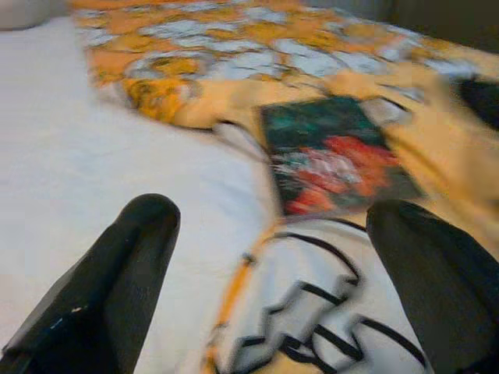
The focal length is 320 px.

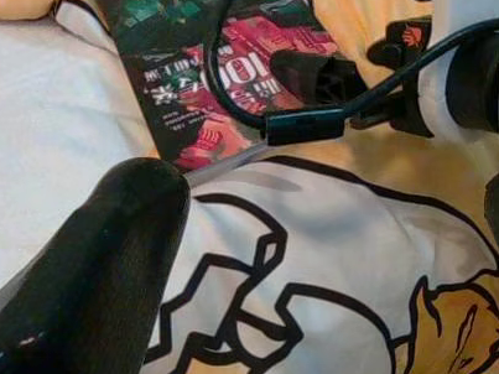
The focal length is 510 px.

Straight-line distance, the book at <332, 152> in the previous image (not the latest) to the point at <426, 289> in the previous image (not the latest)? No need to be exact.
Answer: 29 centimeters.
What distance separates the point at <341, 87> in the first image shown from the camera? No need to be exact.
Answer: 45 centimeters.
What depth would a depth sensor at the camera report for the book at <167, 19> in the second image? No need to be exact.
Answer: 36 centimeters.
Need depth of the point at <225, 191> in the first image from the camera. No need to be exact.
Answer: 35 centimeters.
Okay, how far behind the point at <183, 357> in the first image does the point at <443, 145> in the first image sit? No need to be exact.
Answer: 11 centimeters.
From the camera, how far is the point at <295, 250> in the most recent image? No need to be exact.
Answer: 27 centimeters.
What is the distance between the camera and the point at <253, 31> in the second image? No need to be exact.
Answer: 35 centimeters.
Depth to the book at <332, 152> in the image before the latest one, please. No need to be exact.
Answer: 35 centimeters.
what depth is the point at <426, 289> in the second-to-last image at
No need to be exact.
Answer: 7 centimeters.
